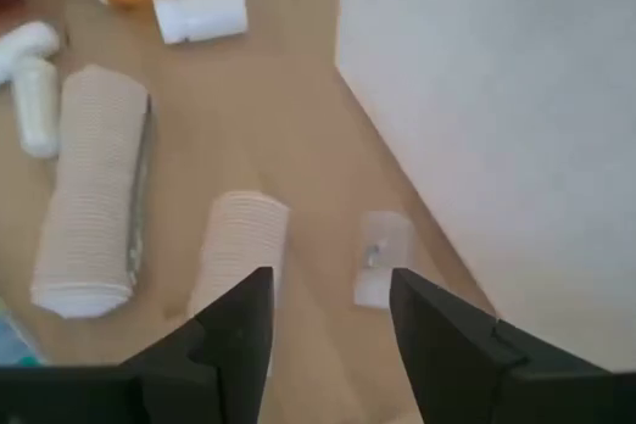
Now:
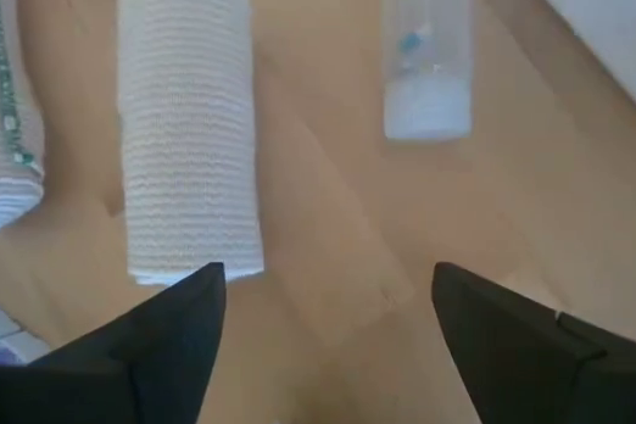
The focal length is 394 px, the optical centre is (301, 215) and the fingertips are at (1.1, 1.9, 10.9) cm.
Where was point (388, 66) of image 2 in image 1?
[359, 259]
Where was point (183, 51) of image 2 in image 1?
[250, 233]
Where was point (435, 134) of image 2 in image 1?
[382, 306]
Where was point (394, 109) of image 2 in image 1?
[360, 287]
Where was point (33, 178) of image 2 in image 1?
[129, 286]
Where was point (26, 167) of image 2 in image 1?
[130, 280]
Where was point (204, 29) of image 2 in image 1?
[263, 224]
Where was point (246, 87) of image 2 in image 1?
[279, 260]
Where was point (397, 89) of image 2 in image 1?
[363, 276]
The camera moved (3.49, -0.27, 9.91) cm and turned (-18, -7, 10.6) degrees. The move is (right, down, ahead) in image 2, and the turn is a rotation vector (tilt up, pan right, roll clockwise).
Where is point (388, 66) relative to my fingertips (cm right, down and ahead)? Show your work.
Match in image 1: (359, 259)
Lens distortion: small
Without the rotation = (359, 259) rotated by (18, 7, -10.6) degrees = (407, 117)
Shift in y = 117 − 66 = 51 px
Pixels from centre = 117 − 215 = -98 px
Depth = (focal length × move down − pixels from centre × move ahead) ÷ shift = (394 × (-0.27) − (-98) × 9.91) ÷ 51 = (-106.38 − (-971.18)) ÷ 51 = 864.8 ÷ 51 = 17.0 cm
Right of the camera = (x − centre x) × depth ÷ focal length = (388 − 301) × 17.0 ÷ 394 = 3.8 cm
Down from the camera = (y − centre y) × depth ÷ focal length = (66 − 215) × 17.0 ÷ 394 = -6.4 cm
Offset = (right, down, depth) − fingertips = (3.8, -6.4, 17.0) − (1.1, 1.9, 10.9) = (2.7, -8.3, 6.1) cm
Is that point where the fingertips would close? no
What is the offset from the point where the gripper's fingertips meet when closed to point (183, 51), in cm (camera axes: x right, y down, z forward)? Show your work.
Match in image 1: (250, 233)
Lens distortion: small
Without the rotation = (250, 233) rotated by (18, 7, -10.6) degrees = (290, 113)
Shift in x = 290 − 183 = 107 px
Pixels from centre = 290 − 301 = -11 px
Depth = (focal length × move right − pixels from centre × move ahead) ÷ shift = (394 × 3.49 − (-11) × 9.91) ÷ 107 = (1375.06 − (-109.01)) ÷ 107 = 1484.07 ÷ 107 = 13.9 cm
Right of the camera = (x − centre x) × depth ÷ focal length = (183 − 301) × 13.9 ÷ 394 = -4.2 cm
Down from the camera = (y − centre y) × depth ÷ focal length = (51 − 215) × 13.9 ÷ 394 = -5.8 cm
Offset = (right, down, depth) − fingertips = (-4.2, -5.8, 13.9) − (1.1, 1.9, 10.9) = (-5.3, -7.7, 3.0) cm
Is that point where the fingertips would close? no
